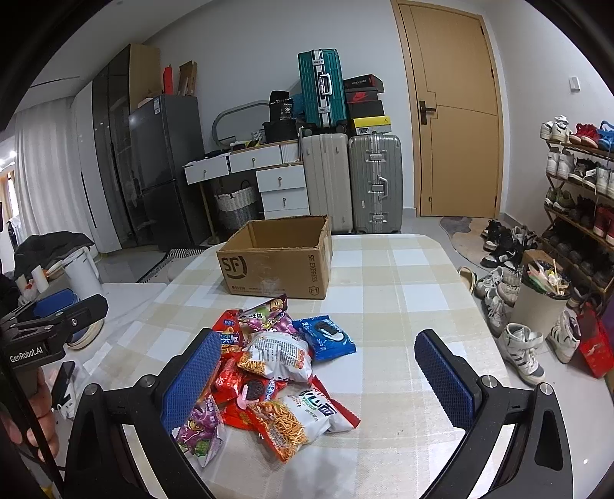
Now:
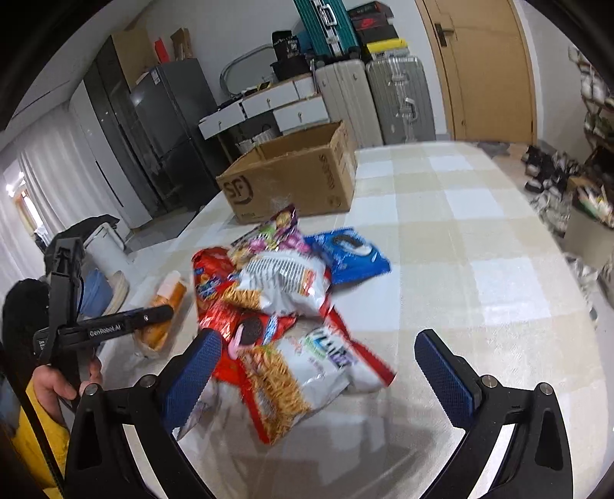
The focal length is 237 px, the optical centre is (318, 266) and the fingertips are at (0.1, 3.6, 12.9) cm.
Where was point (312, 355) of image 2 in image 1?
[308, 407]
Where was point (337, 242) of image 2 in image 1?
[319, 328]
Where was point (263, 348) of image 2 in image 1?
[273, 403]
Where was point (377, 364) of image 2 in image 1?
[349, 414]
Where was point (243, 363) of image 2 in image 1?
[253, 412]
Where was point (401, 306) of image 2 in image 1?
[363, 377]
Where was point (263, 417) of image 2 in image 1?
[277, 446]
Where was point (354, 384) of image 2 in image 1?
[333, 427]
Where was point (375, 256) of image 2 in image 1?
[346, 341]
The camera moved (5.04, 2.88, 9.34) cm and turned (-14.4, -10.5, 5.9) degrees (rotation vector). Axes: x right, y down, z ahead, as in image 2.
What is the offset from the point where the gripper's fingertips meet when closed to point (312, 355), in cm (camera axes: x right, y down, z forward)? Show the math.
Same point in image 1: (308, 407)
Lens distortion: large, but it mostly cancels out here
Corrected for the turn = (308, 407) rotated by (14.4, 10.5, -5.9) degrees = (361, 335)
Shift in x = 361 - 312 = 49 px
Pixels from centre = 361 - 318 = 43 px
Depth = (focal length × move right - pixels from centre × move ahead) / shift = (237 × 5.04 - 43 × 9.34) / 49 = (1194.48 - 401.62) / 49 = 792.86 / 49 = 16.2 cm
Right of the camera ≈ -0.4 cm
Down from the camera ≈ 6.4 cm
Offset = (right, down, depth) - fingertips = (-0.4, 6.4, 16.2) - (0.1, 3.6, 12.9) = (-0.5, 2.8, 3.3) cm
Would the fingertips close on that exact spot? no
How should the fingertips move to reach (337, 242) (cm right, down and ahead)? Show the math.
Same point in image 1: (319, 328)
Lens distortion: small
Corrected for the turn = (319, 328) rotated by (14.4, 10.5, -5.9) degrees = (366, 265)
Shift in x = 366 - 337 = 29 px
Pixels from centre = 366 - 318 = 48 px
Depth = (focal length × move right - pixels from centre × move ahead) / shift = (237 × 5.04 - 48 × 9.34) / 29 = (1194.48 - 448.32) / 29 = 746.16 / 29 = 25.7 cm
Right of the camera = (x - centre x) × depth / focal length = (337 - 318) × 25.7 / 237 = 2.1 cm
Down from the camera = (y - centre y) × depth / focal length = (242 - 266) × 25.7 / 237 = -2.6 cm
Offset = (right, down, depth) - fingertips = (2.1, -2.6, 25.7) - (0.1, 3.6, 12.9) = (2.0, -6.2, 12.8) cm
Would the fingertips close on that exact spot? no
